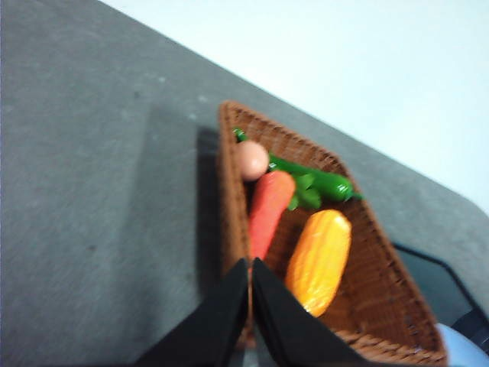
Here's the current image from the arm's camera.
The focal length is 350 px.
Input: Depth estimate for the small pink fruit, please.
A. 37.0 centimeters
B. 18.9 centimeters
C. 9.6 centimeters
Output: A
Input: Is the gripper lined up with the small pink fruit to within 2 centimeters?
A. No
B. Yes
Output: A
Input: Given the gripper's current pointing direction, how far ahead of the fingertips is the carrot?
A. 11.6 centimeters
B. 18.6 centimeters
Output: B
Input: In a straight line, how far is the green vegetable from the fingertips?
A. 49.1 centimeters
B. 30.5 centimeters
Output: B
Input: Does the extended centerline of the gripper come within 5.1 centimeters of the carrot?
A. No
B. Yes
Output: A
